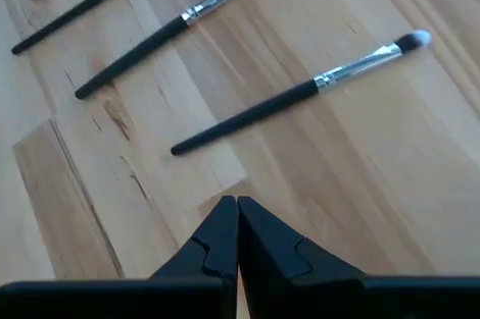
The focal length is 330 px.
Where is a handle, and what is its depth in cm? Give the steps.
Location: (306, 90)
Edges: (171, 153), (316, 85)
Size in the image = √((316 − 171)² + (153 − 85)²) = 160 px
Actual size ≈ 8.3 cm
Distance from the camera = focal length × actual size / size in the image = 330 × 8.3 / 160 = 17.1 cm
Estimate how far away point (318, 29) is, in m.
0.170
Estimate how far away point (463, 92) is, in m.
0.145
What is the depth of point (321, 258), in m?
0.066
